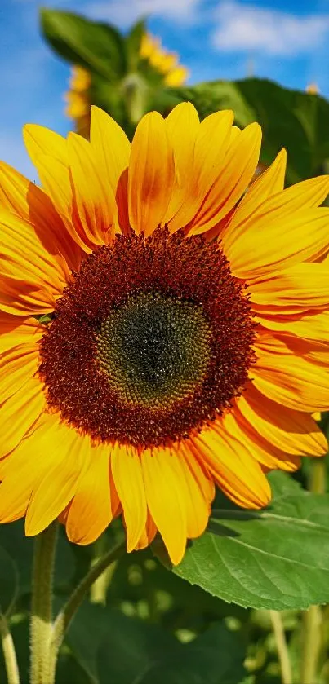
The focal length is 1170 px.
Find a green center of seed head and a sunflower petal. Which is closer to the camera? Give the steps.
Green center of seed head: pixel (154, 349), depth ≈ 57.4 cm
Sunflower petal: pixel (149, 174), depth ≈ 51.6 cm
Compare the depths: 51.6 < 57.4
Closer: sunflower petal
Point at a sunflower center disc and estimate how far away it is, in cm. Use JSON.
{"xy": [148, 341], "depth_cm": 57.1}
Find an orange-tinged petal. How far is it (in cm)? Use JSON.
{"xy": [112, 158], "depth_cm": 51.4}
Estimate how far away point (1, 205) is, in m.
0.514
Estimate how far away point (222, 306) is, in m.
0.564
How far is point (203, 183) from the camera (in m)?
0.527
